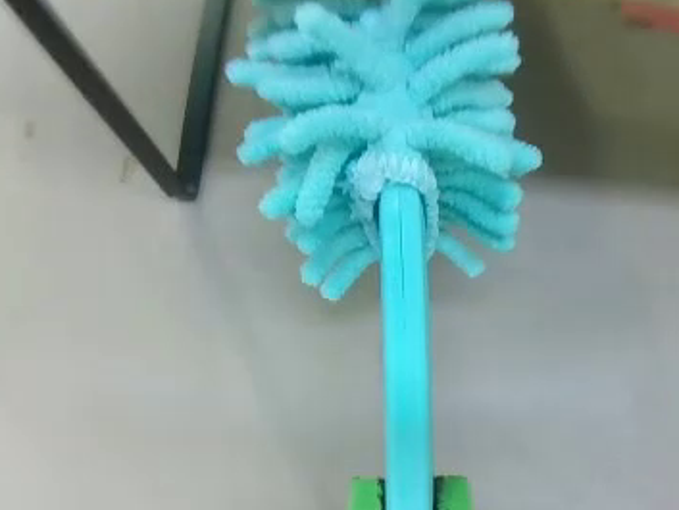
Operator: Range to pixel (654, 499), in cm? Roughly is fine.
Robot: 23 centimetres
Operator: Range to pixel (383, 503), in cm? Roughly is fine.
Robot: 12 centimetres
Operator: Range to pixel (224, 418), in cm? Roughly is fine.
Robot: 27 centimetres
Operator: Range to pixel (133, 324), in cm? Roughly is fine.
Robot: 29 centimetres
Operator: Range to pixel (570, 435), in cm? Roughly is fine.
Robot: 25 centimetres
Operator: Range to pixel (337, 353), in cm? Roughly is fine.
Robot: 27 centimetres
